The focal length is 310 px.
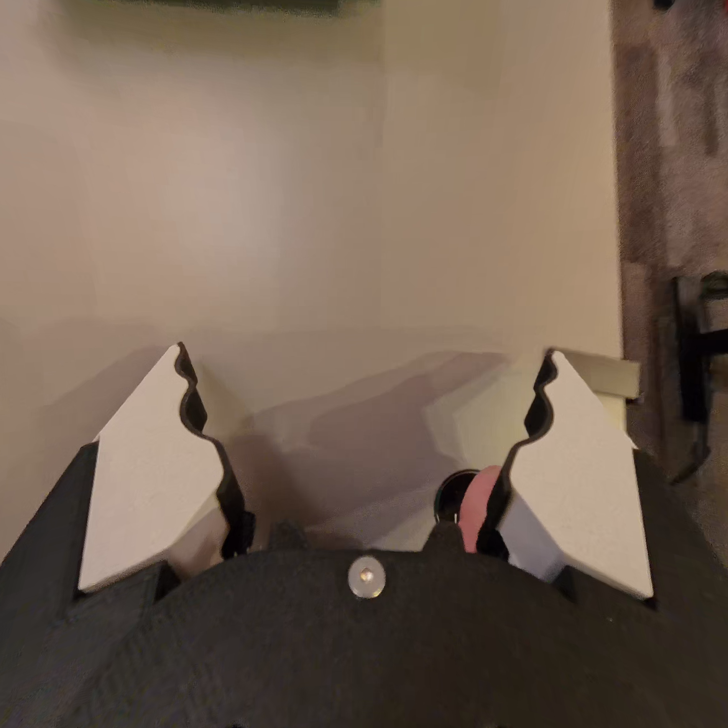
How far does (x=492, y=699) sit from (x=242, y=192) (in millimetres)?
193

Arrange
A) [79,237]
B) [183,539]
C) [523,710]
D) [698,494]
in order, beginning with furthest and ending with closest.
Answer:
[698,494] > [79,237] > [183,539] > [523,710]

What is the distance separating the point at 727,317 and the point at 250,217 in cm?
185.1

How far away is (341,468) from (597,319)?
0.498ft

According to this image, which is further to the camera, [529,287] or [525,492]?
[529,287]

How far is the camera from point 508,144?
169mm

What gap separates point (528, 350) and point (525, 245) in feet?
0.18

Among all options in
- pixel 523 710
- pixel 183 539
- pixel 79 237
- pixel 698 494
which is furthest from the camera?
pixel 698 494

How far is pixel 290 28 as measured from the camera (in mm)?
170

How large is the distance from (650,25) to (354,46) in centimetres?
220.4

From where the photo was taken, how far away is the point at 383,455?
0.493 ft

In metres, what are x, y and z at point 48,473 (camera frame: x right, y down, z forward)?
(-0.139, 0.048, 0.137)

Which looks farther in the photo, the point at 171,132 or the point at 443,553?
the point at 171,132

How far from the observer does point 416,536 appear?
0.483 feet

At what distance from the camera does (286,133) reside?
163 mm

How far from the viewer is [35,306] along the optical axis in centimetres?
14.6

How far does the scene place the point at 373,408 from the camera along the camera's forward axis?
15.4 cm

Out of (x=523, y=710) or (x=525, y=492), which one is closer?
(x=523, y=710)

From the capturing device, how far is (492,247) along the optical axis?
162 millimetres

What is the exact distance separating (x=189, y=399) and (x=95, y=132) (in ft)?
0.55

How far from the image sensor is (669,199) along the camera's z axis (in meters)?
1.27

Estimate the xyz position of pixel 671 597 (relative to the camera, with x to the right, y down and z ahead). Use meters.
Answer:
(0.051, 0.039, 0.051)

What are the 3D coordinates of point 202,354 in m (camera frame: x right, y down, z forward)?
(-0.078, -0.004, 0.151)
